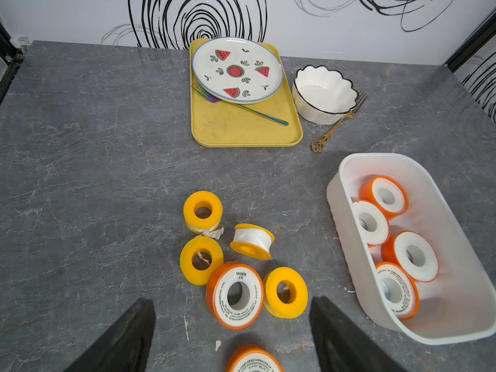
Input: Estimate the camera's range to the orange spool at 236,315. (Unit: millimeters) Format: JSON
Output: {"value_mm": 252}
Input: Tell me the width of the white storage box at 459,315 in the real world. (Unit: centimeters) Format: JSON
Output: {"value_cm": 17.6}
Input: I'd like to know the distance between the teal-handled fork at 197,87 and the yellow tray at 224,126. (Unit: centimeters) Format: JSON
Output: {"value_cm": 11.0}
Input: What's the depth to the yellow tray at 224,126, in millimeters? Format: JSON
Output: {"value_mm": 414}
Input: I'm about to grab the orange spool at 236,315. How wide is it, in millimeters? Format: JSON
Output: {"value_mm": 76}
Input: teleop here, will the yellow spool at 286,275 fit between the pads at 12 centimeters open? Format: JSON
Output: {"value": true}
